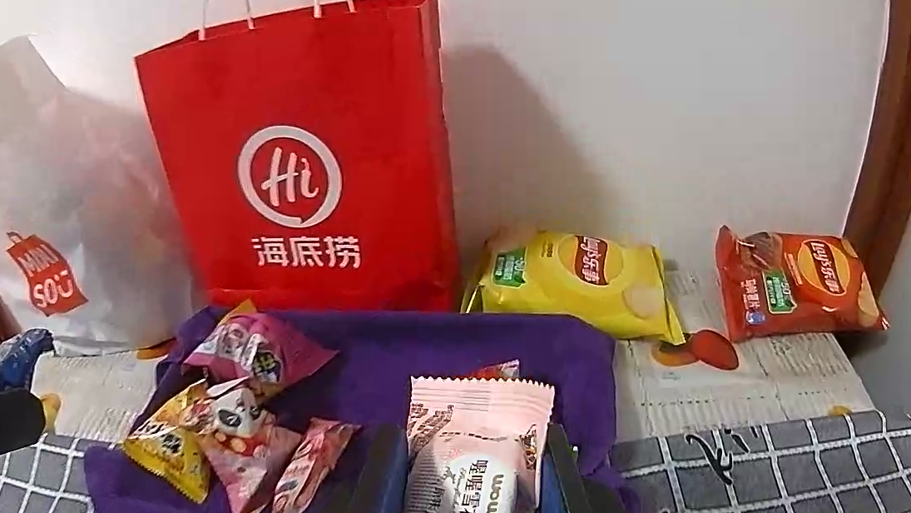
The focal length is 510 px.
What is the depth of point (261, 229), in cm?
38.4
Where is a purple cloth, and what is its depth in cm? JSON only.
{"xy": [383, 346], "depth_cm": 41.8}
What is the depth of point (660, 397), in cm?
37.8
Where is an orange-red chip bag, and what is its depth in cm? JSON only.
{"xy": [781, 281], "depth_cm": 42.0}
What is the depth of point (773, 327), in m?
0.42
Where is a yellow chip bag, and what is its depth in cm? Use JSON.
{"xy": [606, 281], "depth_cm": 43.1}
